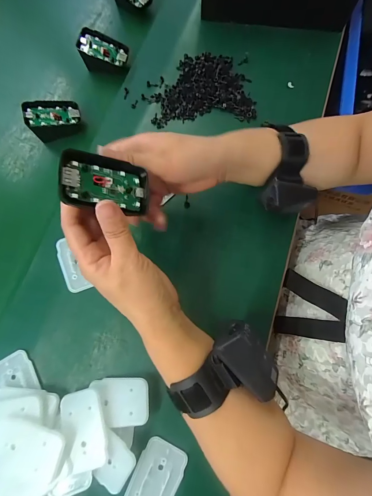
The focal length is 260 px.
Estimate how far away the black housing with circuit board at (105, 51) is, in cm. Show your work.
Edge pixels: (77, 49), (129, 49)
True size ≈ 7.9 cm
Apparent size = 129 - 77 = 52 px
Depth = focal length * true size / apparent size = 260 * 7.9 / 52 = 39.5 cm
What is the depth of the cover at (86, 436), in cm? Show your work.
Edge pixels: (75, 391), (92, 470)
True size ≈ 7.8 cm
Apparent size = sqrt((92 - 75)^2 + (470 - 391)^2) = 81 px
Depth = focal length * true size / apparent size = 260 * 7.8 / 81 = 25.0 cm
